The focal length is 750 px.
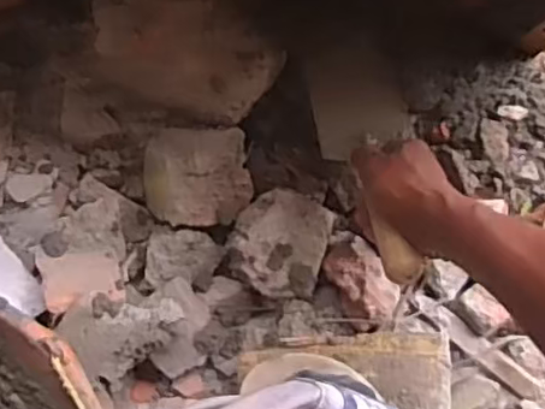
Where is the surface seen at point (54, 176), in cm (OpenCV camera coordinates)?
(-22.2, -2.9, 75.6)

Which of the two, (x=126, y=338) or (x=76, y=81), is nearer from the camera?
(x=126, y=338)

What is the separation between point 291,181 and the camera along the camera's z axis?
790mm

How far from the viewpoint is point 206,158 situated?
74.6 centimetres

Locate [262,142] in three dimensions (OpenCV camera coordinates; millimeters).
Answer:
(-10, -65, 788)

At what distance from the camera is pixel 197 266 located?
76.2 cm

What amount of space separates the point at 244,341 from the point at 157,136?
0.755ft

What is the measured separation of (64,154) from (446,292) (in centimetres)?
41.8

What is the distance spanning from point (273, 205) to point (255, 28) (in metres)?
0.18

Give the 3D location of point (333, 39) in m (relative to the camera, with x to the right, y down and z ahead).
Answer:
(0.061, -0.165, 0.751)

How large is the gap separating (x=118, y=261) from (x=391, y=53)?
347 millimetres

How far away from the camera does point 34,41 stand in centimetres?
79.3

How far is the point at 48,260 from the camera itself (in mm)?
730

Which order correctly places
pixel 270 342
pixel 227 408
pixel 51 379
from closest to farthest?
pixel 227 408, pixel 51 379, pixel 270 342

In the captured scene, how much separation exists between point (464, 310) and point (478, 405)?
9.3cm

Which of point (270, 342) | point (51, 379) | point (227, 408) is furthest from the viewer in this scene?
point (270, 342)

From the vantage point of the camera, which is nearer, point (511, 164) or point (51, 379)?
point (51, 379)

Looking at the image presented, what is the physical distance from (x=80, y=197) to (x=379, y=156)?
310 mm

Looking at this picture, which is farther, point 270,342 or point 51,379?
point 270,342

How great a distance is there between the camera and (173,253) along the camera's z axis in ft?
2.47

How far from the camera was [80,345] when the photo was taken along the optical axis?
696mm

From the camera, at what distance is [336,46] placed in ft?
2.47

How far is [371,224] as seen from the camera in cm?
65.5
